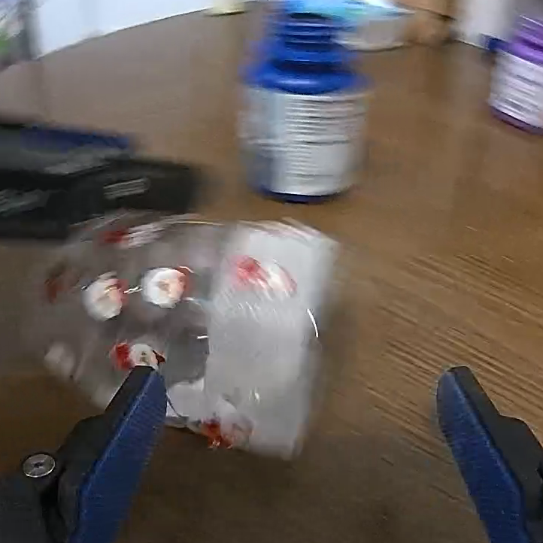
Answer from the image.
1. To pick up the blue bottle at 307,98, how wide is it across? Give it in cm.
around 6.5 cm
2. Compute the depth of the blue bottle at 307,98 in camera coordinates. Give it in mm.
around 218 mm
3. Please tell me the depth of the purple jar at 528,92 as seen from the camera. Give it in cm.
around 35.5 cm
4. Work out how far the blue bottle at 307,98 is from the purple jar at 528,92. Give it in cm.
around 24.8 cm
